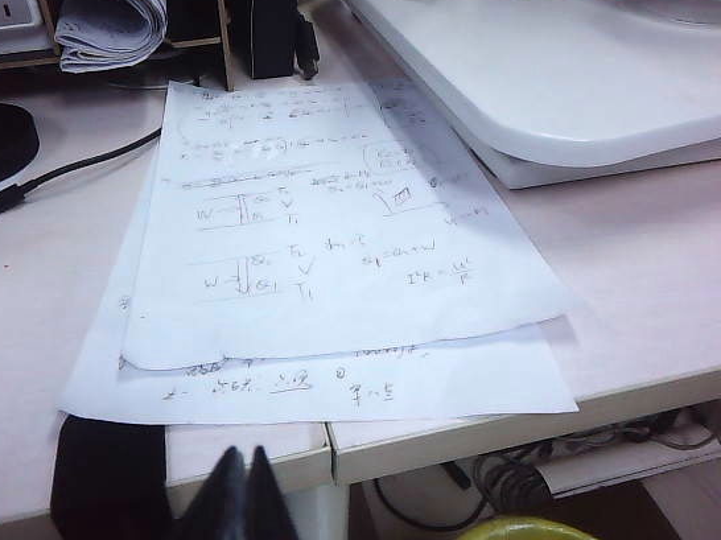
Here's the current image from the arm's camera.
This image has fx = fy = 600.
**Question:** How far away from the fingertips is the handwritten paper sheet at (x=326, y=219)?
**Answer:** ~0.26 m

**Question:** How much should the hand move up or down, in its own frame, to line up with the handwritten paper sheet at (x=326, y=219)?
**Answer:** 0.10 m down

